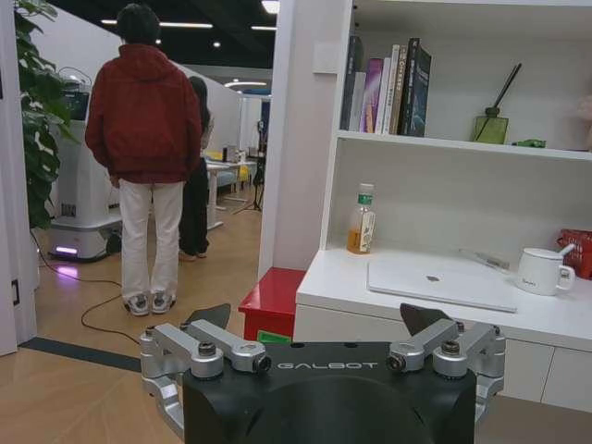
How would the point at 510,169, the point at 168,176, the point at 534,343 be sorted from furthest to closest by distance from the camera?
the point at 168,176
the point at 510,169
the point at 534,343

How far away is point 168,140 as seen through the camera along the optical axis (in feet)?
6.259

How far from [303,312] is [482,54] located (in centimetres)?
95.9

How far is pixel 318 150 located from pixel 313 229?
0.285 meters

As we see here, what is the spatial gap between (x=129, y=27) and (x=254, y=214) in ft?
11.946

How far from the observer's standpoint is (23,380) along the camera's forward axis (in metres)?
1.509

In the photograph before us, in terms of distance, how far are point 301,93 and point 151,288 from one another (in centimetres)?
157.6

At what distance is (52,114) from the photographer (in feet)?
6.929

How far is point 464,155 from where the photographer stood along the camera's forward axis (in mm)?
1171

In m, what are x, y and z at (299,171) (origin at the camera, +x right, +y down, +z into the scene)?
(0.005, -0.198, 1.299)

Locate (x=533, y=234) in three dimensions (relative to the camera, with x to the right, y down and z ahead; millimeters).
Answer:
(768, 24, 1180)

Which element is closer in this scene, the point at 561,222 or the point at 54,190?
the point at 561,222

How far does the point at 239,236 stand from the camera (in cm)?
411.3

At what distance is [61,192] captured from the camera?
9.025ft

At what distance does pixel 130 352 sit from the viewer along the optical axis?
1.767 metres

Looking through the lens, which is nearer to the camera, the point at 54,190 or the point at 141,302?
the point at 141,302

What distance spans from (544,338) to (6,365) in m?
2.012

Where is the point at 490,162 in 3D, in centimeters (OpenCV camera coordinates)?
(61.7, -20.8, 116.0)

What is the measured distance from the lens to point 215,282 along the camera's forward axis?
9.051 feet

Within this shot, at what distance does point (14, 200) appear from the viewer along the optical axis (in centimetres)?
157.4

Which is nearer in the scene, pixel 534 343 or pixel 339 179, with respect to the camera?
pixel 534 343

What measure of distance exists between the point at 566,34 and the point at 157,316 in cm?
220.1

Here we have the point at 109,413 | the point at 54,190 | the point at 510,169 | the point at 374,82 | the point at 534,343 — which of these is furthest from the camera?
the point at 54,190
